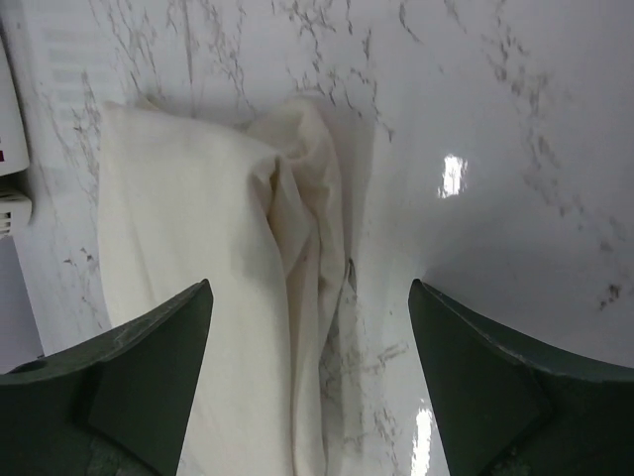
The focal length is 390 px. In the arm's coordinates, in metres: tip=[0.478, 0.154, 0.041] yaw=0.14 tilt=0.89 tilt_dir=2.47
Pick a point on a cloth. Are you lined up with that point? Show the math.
Cloth: at (230, 207)
Spot straight below the gripper: (354, 272)
Offset right in the image ≈ -0.032 m
Offset up in the image ≈ 0.031 m
Image right, in the arm's axes = (cos(yaw), sin(yaw)) = (cos(0.14), sin(0.14)) = (0.990, 0.140)
Image up, in the arm's axes = (-sin(yaw), cos(yaw)) = (-0.140, 0.990)
Move = offset right * image right + offset up * image up = -0.032 * (0.990, 0.140) + 0.031 * (-0.140, 0.990) = (-0.036, 0.026) m
Goal = tip + move = (0.478, 0.154) + (-0.036, 0.026) = (0.442, 0.180) m
Distance to move = sqrt((-0.036)^2 + 0.026^2) = 0.044 m
Lined up (within 0.02 m)? 0.044 >= 0.02, so no
